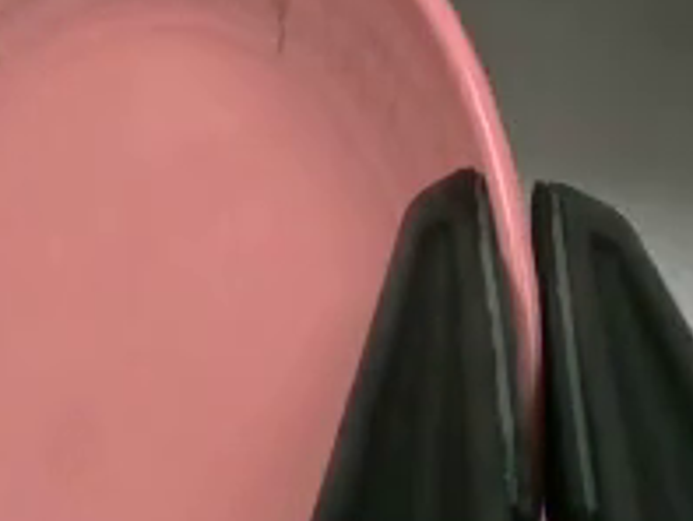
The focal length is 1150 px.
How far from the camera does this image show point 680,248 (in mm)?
500

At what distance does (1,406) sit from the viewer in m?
0.196

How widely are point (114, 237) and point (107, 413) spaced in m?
0.027

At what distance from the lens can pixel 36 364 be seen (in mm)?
192

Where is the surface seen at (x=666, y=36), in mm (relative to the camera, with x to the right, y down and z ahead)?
(175, -122, 615)

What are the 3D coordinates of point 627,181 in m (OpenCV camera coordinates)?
(0.134, -0.038, 0.538)

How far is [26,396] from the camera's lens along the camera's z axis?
193 millimetres

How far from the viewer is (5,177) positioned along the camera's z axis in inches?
7.82

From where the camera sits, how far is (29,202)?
195 mm

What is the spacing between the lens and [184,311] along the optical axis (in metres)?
0.173

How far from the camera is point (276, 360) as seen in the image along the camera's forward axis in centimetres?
16.0

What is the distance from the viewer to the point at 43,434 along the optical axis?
19.0 centimetres

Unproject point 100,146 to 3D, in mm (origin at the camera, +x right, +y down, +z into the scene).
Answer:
(-39, -18, 187)

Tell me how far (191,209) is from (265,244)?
0.65 inches

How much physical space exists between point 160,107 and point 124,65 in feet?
0.035
